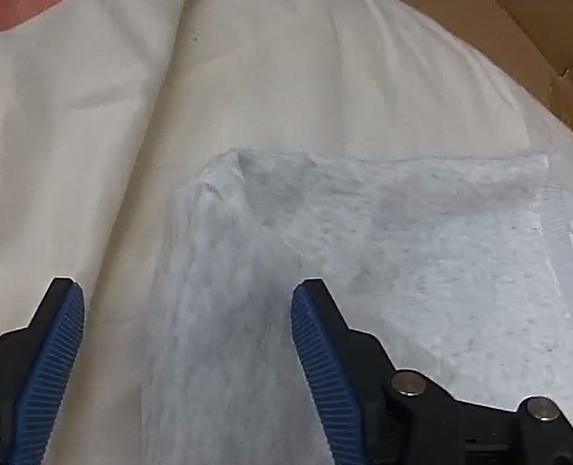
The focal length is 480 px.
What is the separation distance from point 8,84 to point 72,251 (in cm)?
5.5

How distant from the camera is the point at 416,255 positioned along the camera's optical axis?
0.655ft

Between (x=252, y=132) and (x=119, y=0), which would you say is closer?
(x=119, y=0)

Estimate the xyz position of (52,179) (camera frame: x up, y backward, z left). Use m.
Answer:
(0.015, -0.131, 0.069)

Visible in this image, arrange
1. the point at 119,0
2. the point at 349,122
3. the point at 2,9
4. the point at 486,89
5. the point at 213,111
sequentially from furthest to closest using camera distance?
the point at 486,89
the point at 349,122
the point at 213,111
the point at 119,0
the point at 2,9

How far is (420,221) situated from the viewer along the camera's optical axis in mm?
202

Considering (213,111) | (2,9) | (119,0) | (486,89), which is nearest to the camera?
(2,9)

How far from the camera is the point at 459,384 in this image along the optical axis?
0.665ft

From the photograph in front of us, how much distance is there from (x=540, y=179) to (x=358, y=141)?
12.6cm

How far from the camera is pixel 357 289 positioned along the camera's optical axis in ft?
0.594

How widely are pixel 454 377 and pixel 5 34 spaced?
0.725 feet

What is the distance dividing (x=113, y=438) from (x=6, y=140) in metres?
0.097

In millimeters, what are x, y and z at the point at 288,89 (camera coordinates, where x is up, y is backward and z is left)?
(59, -194, -2)

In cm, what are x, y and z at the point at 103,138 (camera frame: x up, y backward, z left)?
(2.9, -13.9, 5.6)

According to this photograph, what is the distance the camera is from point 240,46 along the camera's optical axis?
0.189m

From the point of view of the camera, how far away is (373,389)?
8.3 centimetres

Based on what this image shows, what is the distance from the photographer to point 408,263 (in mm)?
197

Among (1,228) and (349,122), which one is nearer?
(1,228)

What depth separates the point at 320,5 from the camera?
0.707 ft

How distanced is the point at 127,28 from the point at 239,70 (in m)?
0.054

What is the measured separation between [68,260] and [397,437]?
104 millimetres

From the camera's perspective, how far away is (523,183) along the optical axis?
0.784 ft

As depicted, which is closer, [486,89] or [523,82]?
[486,89]
